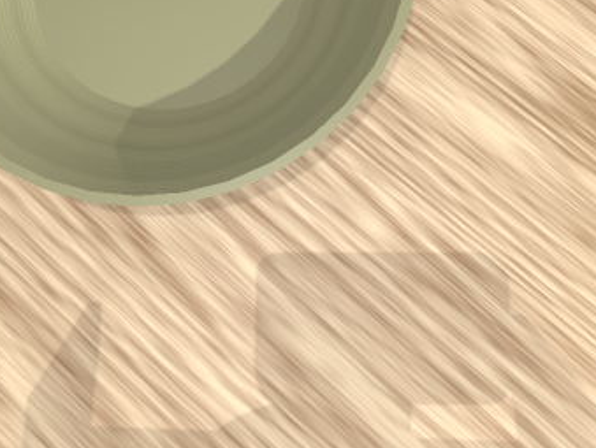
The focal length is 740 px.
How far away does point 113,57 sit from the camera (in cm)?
23.0

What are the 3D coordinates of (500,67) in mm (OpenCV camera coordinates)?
(62, -48, 225)

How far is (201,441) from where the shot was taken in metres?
0.214

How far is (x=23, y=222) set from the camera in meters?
0.228

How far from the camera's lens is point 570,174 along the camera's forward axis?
0.218 meters

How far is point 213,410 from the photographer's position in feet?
0.706

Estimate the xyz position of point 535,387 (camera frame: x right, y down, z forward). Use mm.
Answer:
(68, 47, 209)

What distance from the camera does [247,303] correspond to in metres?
0.219

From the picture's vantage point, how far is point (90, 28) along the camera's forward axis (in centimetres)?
23.2

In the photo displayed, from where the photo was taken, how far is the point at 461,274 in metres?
0.216

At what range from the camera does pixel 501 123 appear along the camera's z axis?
0.728 ft
